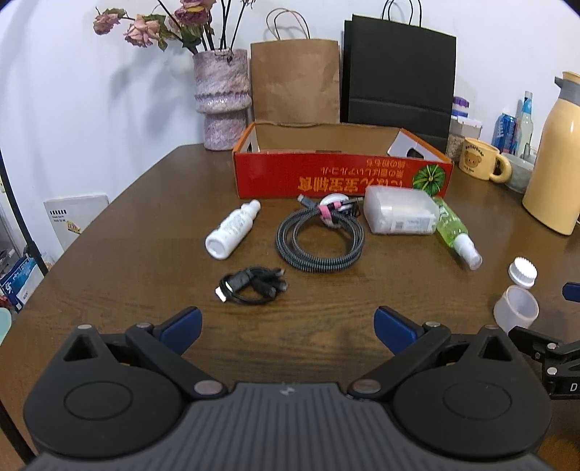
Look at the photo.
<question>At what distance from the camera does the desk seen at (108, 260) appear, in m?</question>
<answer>0.273 meters.</answer>
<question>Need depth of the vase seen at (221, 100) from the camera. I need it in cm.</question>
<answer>51.7 centimeters.</answer>
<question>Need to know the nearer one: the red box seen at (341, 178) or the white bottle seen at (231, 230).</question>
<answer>The white bottle.</answer>
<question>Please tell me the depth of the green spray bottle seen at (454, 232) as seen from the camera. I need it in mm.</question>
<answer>277 millimeters.</answer>
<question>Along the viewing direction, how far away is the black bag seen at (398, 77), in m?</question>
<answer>0.478 meters.</answer>
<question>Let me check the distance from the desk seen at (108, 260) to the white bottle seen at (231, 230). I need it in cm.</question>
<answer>16.1 centimeters.</answer>
